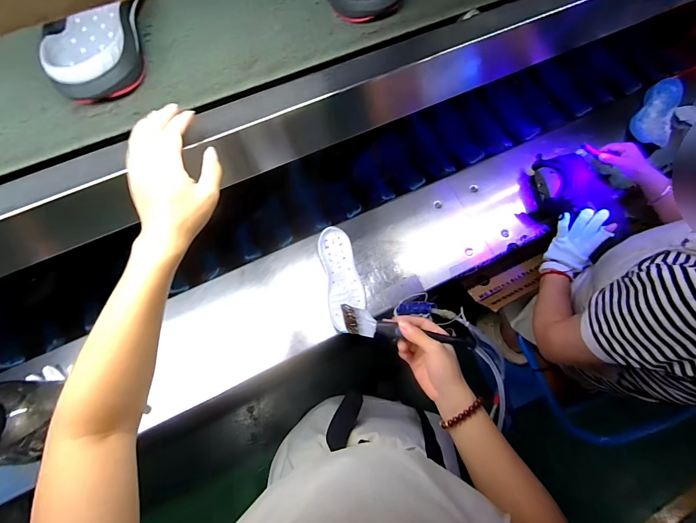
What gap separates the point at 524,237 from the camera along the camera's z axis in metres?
0.821

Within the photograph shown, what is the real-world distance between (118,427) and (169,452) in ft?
4.544

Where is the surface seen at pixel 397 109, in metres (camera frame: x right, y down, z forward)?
(0.134, -0.407, 0.903)

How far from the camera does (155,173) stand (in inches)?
13.22

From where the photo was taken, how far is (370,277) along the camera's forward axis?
783 mm

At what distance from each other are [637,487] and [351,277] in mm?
1333

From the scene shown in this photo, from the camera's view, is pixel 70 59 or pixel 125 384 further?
pixel 70 59

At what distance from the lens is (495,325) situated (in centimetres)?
115.4

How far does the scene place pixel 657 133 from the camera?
88.4cm

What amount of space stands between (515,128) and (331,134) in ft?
1.757

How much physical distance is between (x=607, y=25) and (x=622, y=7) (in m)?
0.038

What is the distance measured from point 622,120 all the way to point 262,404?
1474mm

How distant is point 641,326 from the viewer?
1.693 ft

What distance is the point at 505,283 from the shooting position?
0.887 m

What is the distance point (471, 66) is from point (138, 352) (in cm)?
95.8

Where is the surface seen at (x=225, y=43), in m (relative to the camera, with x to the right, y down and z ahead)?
(-0.163, -0.291, 0.448)

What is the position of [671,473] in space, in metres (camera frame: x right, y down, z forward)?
(1.060, 0.694, 1.101)

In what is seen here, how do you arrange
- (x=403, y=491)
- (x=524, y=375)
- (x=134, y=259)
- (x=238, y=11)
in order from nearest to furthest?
1. (x=403, y=491)
2. (x=134, y=259)
3. (x=238, y=11)
4. (x=524, y=375)

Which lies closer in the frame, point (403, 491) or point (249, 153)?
point (403, 491)

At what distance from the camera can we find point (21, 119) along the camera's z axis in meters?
0.396

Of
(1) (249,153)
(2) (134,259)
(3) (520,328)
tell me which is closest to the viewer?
(2) (134,259)

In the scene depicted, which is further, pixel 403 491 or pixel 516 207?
pixel 516 207

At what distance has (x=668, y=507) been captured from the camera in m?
1.130
